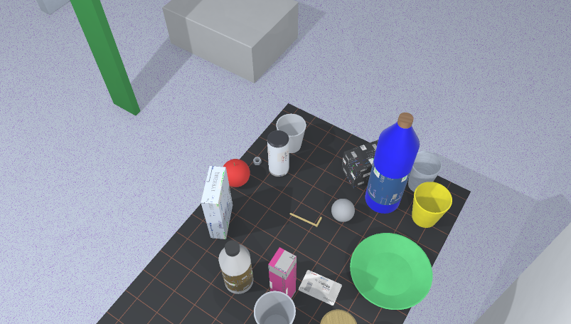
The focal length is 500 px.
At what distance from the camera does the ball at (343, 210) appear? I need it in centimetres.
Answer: ~117.6 cm
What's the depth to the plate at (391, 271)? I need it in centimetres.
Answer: ~113.7 cm
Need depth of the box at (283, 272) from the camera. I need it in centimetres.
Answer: ~94.3 cm
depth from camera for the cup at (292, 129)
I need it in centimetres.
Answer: ~134.5 cm
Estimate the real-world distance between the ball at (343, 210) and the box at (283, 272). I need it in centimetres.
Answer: ~28.8 cm
